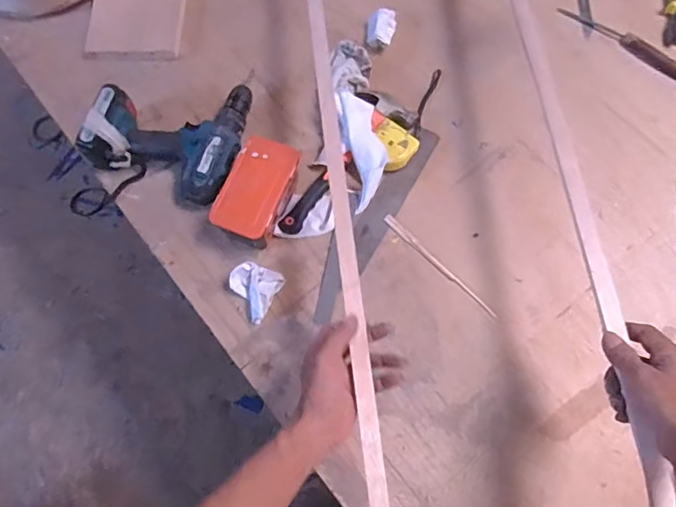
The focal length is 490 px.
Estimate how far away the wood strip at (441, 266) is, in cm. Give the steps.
Edges: (385, 217), (495, 319)
Real span: about 21.5 cm
Span in pixels = sqrt((495 - 385)^2 + (319 - 217)^2) = 150 px
Distance from the camera = focal length * real span / span in pixels = 490 * 21.5 / 150 = 70.2 cm
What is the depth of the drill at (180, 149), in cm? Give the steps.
Edges: (75, 145), (240, 145)
Real span: about 24.8 cm
Span in pixels = 240 - 75 = 165 px
Distance from the camera = focal length * real span / span in pixels = 490 * 24.8 / 165 = 73.6 cm
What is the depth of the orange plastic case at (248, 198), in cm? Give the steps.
Edges: (282, 143), (234, 236)
Real span: about 15.0 cm
Span in pixels = sqrt((282 - 234)^2 + (236 - 143)^2) = 105 px
Distance from the camera = focal length * real span / span in pixels = 490 * 15.0 / 105 = 70.0 cm
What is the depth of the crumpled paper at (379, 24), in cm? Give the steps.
Edges: (383, 7), (383, 46)
Real span: about 6.2 cm
Span in pixels = 46 - 7 = 39 px
Distance from the camera = focal length * real span / span in pixels = 490 * 6.2 / 39 = 77.9 cm
